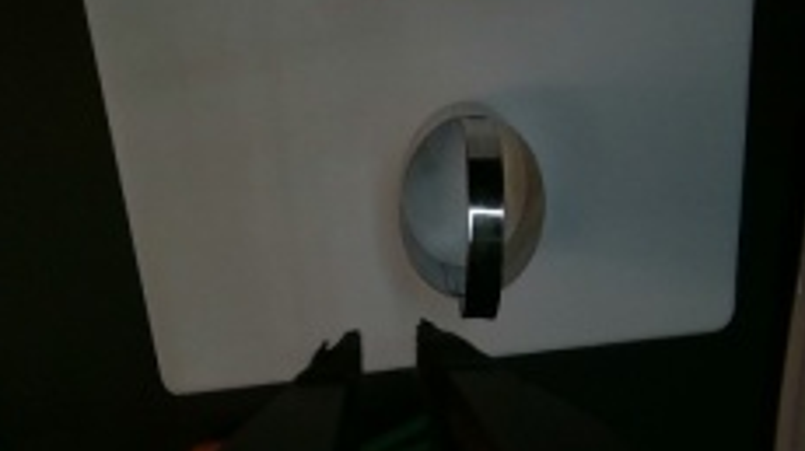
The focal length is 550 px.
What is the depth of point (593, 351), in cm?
25.4
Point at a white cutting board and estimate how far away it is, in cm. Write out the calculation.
Position in the image: (264, 106)
Edge pixels: (110, 118), (743, 118)
Apparent span = 743 - 110 = 633 px
Actual span ≈ 27.3 cm
Distance from the camera = focal length · actual span / apparent span = 550 · 27.3 / 633 = 23.7 cm
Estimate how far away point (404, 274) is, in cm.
25.7
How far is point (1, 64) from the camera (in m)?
0.247
